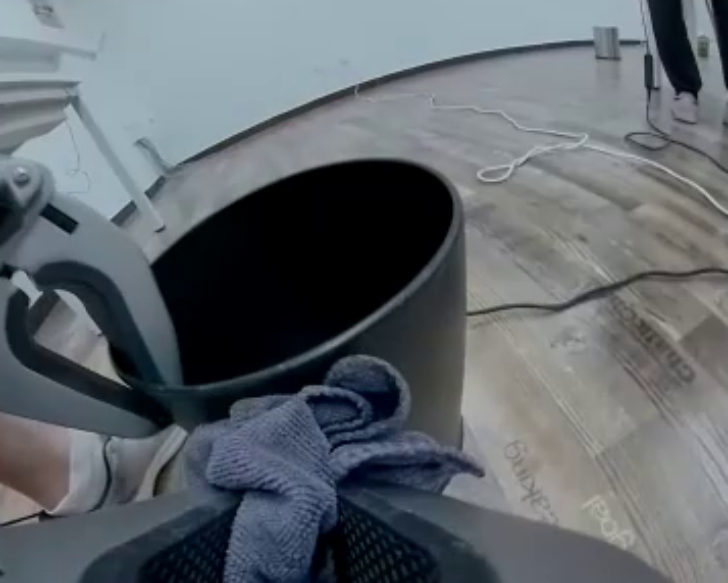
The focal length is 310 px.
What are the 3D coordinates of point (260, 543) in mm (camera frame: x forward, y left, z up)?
(62, 24, -66)

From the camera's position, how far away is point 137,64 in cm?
213.3

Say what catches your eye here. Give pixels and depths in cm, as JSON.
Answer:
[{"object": "crumpled blue-grey knitted cloth", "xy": [319, 431], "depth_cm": 8.7}]

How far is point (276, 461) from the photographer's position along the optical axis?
0.250ft

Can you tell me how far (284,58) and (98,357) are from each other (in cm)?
322.3

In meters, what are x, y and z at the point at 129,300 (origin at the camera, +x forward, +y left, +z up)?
(0.110, 0.101, -0.002)

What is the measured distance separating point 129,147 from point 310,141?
6.658 feet

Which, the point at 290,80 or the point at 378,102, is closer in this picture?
the point at 378,102

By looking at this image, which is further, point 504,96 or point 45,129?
point 504,96

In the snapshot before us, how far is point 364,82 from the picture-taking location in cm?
300.0

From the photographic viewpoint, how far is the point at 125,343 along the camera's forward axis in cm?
11.2

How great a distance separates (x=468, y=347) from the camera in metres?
0.387

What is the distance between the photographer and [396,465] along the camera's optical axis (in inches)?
3.81

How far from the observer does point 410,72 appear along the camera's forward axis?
10.038ft

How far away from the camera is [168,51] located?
7.215 feet

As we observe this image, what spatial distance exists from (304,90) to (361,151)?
2.336 m

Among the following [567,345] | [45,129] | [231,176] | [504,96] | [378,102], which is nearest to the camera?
[567,345]

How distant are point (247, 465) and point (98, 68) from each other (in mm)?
3832
